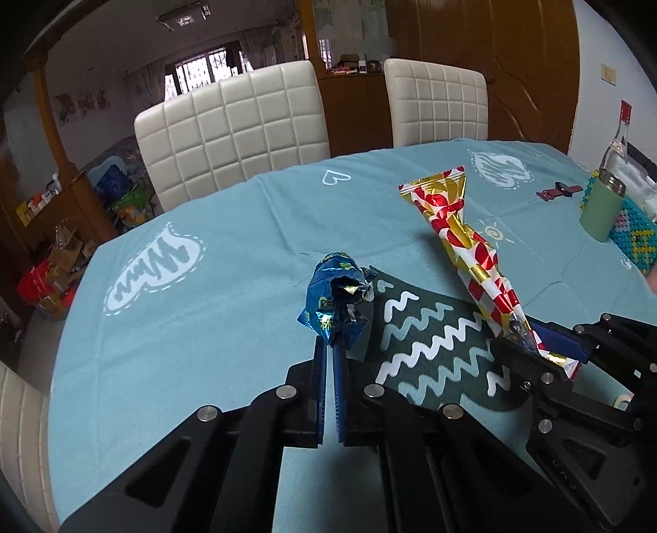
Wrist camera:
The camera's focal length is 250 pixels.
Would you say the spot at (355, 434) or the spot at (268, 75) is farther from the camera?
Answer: The spot at (268, 75) is farther.
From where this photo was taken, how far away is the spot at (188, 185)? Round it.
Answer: Roughly 44cm from the viewpoint.
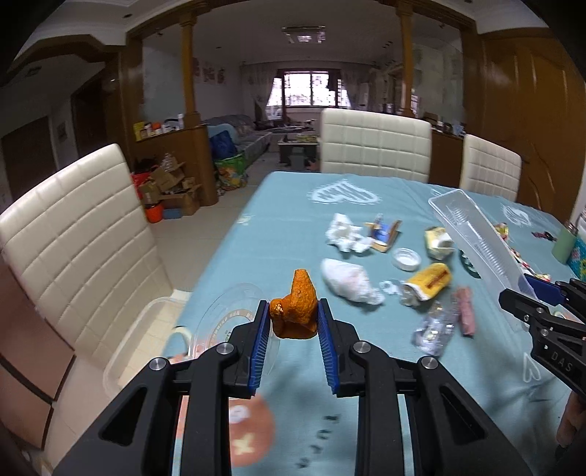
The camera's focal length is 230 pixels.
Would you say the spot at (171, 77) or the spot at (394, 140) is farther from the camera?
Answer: The spot at (171, 77) is farther.
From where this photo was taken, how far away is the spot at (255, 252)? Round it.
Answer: Roughly 33cm from the viewpoint.
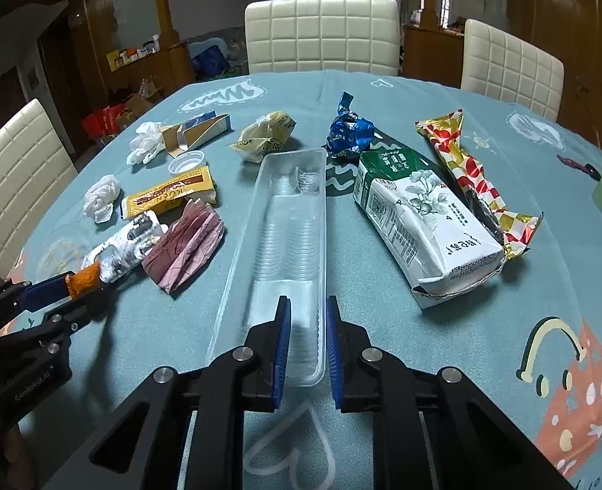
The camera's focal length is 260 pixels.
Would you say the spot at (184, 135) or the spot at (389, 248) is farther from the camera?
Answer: The spot at (184, 135) is farther.
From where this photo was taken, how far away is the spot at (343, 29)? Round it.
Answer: Roughly 46cm from the viewpoint.
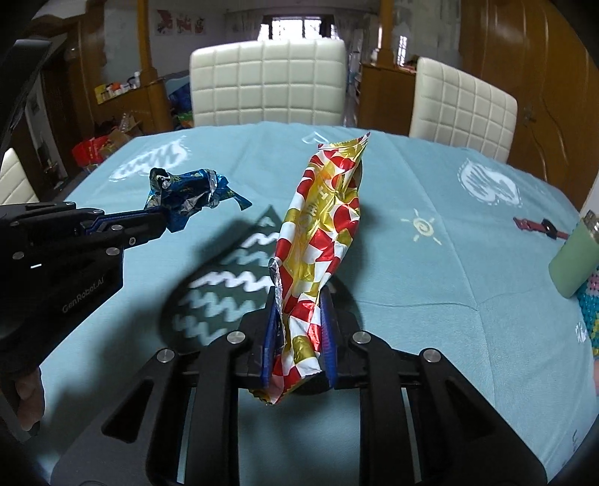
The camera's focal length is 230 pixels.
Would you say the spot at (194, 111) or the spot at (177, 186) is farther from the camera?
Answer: The spot at (194, 111) is farther.
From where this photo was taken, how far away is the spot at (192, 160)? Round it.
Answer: Roughly 31cm from the viewpoint.
